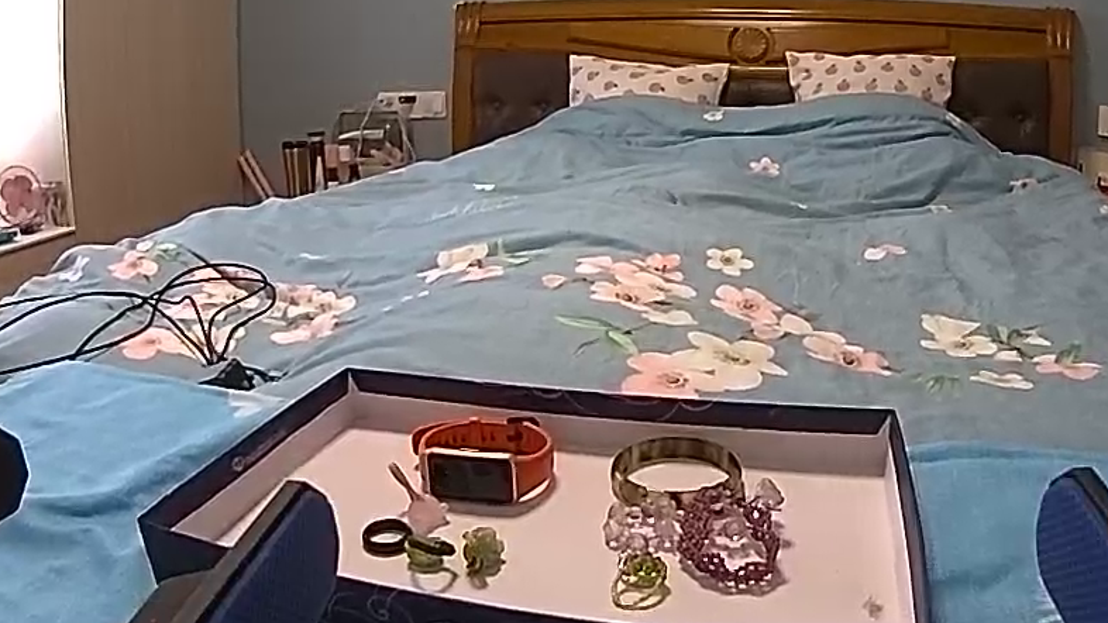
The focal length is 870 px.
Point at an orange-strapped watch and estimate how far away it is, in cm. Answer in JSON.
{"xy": [478, 457], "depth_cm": 37.4}
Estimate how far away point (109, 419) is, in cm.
42.8
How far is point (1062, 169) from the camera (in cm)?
193.9
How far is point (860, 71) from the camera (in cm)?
215.4
